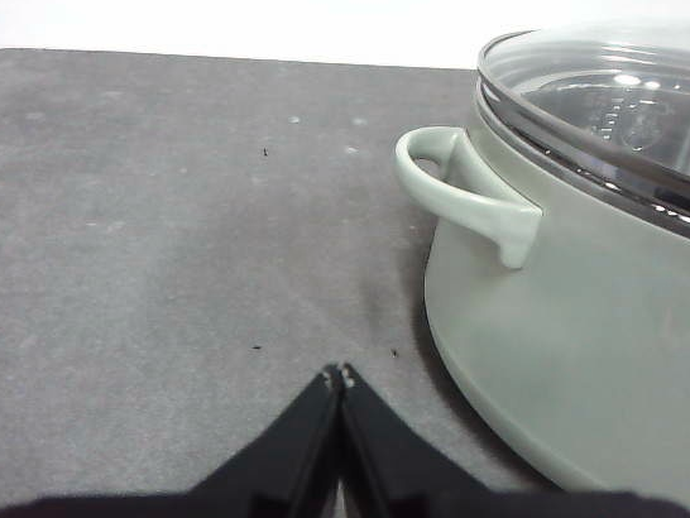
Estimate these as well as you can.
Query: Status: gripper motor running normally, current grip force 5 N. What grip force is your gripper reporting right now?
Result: 5 N
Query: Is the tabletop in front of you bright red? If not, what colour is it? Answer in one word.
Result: Grey
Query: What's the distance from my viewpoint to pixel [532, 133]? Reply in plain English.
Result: About 0.200 m from the camera.
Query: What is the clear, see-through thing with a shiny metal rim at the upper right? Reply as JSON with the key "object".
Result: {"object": "glass lid"}
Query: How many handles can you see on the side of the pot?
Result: I can see one handle on the side of the pot.
